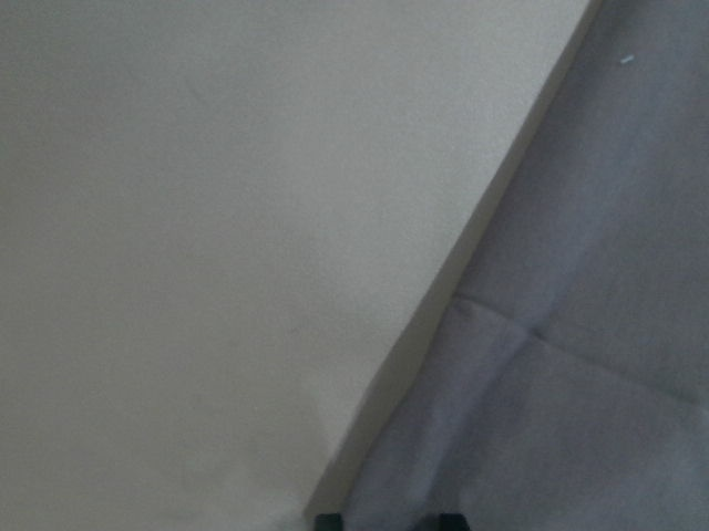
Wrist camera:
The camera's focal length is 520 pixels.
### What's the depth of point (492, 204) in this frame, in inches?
Around 6.8 inches

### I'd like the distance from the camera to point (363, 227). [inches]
Around 6.5 inches

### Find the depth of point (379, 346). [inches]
Around 6.5 inches

